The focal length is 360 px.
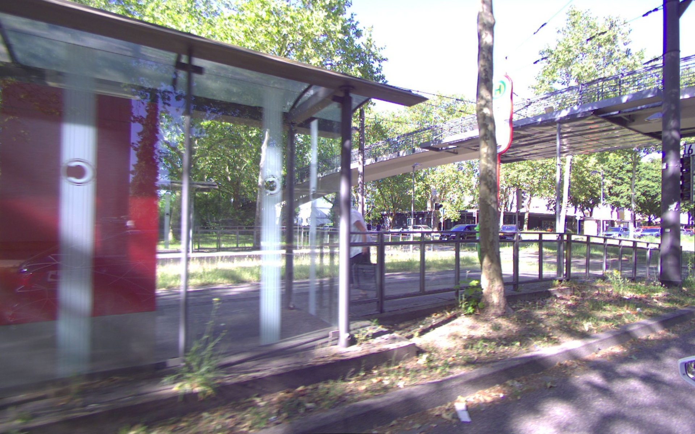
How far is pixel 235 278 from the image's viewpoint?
8358mm

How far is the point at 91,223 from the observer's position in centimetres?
247

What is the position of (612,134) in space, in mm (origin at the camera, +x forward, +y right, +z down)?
(14996, 11025, -3445)

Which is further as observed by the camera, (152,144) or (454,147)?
(454,147)

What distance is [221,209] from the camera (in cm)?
3637

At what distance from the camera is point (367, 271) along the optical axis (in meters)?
5.02

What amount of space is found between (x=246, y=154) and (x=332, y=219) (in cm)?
2312

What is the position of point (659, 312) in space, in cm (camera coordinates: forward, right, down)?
(538, 467, 135)

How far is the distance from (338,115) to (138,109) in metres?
1.61

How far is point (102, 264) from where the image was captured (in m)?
2.52

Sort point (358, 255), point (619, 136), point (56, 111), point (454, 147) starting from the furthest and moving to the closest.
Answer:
point (454, 147) → point (619, 136) → point (358, 255) → point (56, 111)

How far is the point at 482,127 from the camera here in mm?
5027

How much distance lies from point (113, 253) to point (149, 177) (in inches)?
22.9

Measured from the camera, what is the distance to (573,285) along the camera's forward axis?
6672 mm

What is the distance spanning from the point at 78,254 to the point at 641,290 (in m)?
8.92

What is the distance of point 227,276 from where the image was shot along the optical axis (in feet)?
27.8

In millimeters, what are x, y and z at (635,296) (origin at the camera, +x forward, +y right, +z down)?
(6456, 5164, 1331)

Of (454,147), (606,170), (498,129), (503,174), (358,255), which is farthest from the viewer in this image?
(606,170)

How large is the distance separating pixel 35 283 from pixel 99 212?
6427mm

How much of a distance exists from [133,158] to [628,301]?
7.09 meters

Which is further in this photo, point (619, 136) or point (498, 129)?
point (619, 136)

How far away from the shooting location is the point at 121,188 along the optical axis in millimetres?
2557
